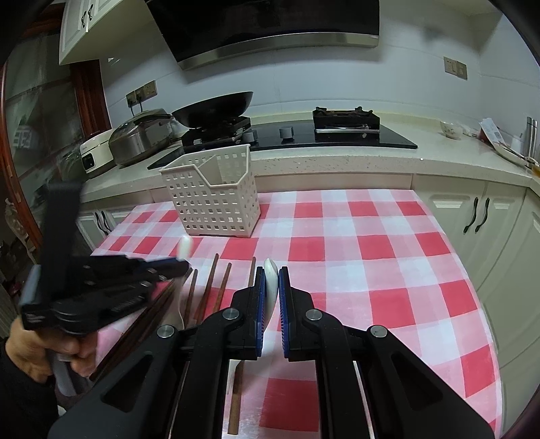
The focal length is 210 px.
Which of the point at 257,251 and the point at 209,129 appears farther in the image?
the point at 209,129

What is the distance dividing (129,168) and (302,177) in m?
0.731

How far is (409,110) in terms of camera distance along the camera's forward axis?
0.748 metres

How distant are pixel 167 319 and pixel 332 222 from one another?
0.316m

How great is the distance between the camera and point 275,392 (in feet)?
0.513

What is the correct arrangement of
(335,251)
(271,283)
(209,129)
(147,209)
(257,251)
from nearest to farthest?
(271,283)
(335,251)
(257,251)
(147,209)
(209,129)

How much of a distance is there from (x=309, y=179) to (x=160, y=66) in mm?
1085

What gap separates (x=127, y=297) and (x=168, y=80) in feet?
3.899

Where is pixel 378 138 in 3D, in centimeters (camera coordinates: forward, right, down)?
(47.7, 29.2, -23.1)

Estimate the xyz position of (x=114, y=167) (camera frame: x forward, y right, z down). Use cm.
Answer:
(90.3, -88.3, -31.7)

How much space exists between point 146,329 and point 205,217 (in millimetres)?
221

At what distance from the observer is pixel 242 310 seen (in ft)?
0.288

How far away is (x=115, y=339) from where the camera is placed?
0.209 m

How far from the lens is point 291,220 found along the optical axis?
396 mm

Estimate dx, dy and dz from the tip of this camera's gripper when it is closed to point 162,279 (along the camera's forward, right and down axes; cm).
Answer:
(4.3, -10.3, 1.6)

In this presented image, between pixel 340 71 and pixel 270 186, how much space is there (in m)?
0.720

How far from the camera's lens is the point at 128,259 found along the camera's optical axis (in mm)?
183

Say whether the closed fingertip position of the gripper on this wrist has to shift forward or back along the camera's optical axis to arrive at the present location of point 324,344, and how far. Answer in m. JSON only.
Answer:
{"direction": "back", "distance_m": 0.066}

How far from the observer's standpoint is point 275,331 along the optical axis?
218mm

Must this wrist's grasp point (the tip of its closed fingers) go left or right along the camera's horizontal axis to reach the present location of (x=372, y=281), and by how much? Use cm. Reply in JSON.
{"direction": "right", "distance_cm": 13.6}

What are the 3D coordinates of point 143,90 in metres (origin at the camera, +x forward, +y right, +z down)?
(0.867, -0.750, -0.780)

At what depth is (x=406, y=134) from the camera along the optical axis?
21.38 inches

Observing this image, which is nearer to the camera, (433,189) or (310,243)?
(310,243)

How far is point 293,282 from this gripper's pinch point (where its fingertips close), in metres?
0.154

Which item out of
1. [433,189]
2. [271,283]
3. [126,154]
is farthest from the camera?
[126,154]

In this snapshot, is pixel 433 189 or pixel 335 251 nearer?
pixel 335 251

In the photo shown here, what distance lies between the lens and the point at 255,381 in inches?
6.63
